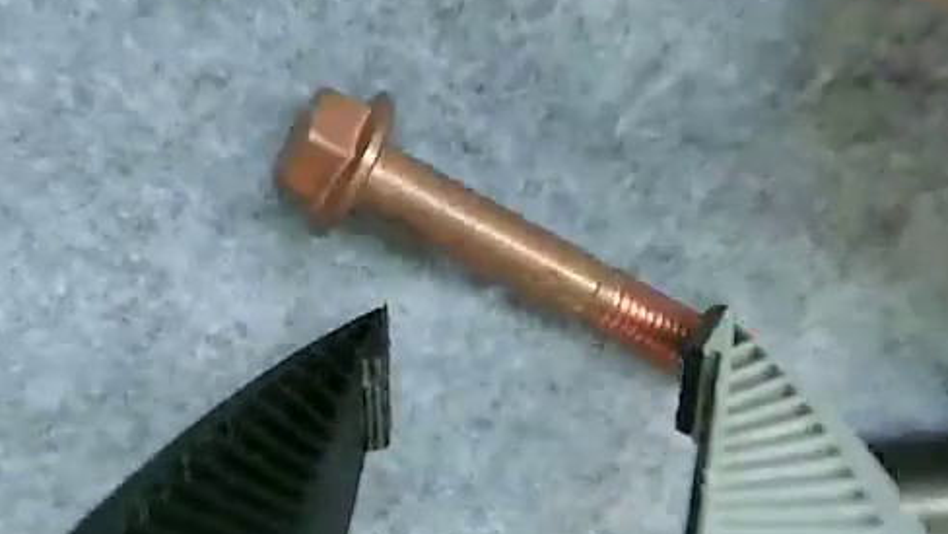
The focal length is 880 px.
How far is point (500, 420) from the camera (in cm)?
12.8
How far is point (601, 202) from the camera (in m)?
0.117
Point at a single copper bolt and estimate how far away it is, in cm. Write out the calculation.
Position in the image: (473, 224)
Edge pixels: (288, 132), (649, 285)
Size in pixels = √((649 - 288)² + (285 - 132)²) = 392 px
Real size ≈ 5.3 cm
Depth = focal length · real size / size in pixels = 880 · 5.3 / 392 = 11.9 cm
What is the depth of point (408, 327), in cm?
12.3
